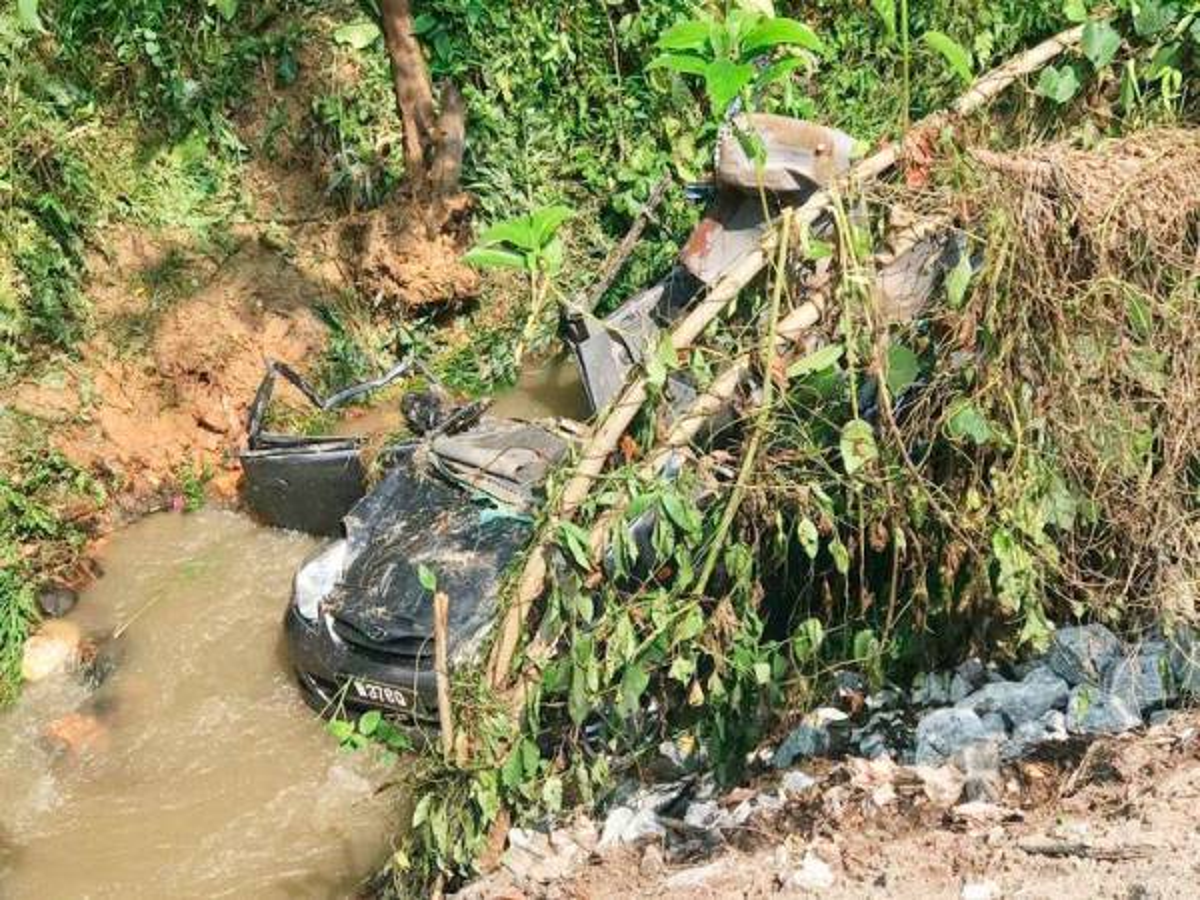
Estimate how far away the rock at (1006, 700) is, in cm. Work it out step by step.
Endpoints: (959, 707), (1057, 676)
True size: about 32.4 cm
Apparent size = sqrt((1057 - 959)^2 + (707 - 676)^2) = 103 px
Focal length: about 1310 px
Distance = focal length * true size / apparent size = 1310 * 32.4 / 103 = 412.1 cm
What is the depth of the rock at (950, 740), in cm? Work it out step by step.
Endpoints: (914, 758), (985, 722)
True size: about 24.8 cm
Apparent size = sqrt((985 - 914)^2 + (758 - 722)^2) = 80 px
Distance = focal length * true size / apparent size = 1310 * 24.8 / 80 = 406.1 cm
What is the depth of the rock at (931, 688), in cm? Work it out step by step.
Endpoints: (910, 689), (951, 689)
True size: about 13.5 cm
Apparent size = 951 - 910 = 41 px
Distance = focal length * true size / apparent size = 1310 * 13.5 / 41 = 431.3 cm
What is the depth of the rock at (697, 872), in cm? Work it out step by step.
Endpoints: (664, 887), (730, 865)
True size: about 19.5 cm
Apparent size = sqrt((730 - 664)^2 + (887 - 865)^2) = 70 px
Distance = focal length * true size / apparent size = 1310 * 19.5 / 70 = 364.9 cm
